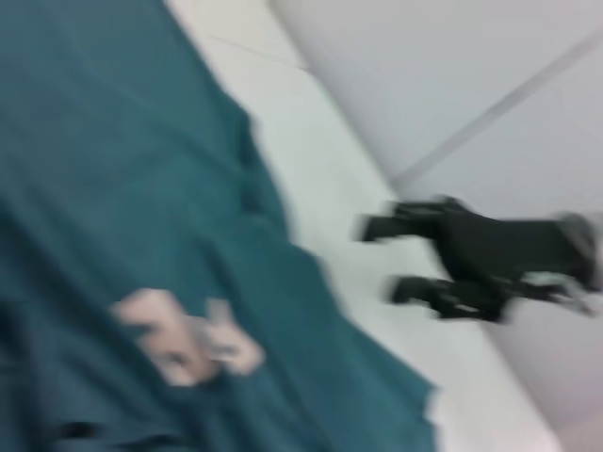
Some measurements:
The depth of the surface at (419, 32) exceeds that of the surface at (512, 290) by 40.7 cm.
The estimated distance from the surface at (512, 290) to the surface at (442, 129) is 45.0 cm.
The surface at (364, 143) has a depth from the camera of 84.3 cm.
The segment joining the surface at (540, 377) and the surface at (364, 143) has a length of 39.8 cm.
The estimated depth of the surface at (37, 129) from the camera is 33.9 cm.
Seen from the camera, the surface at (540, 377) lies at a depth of 76.1 cm.
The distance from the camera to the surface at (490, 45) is 75.2 cm.
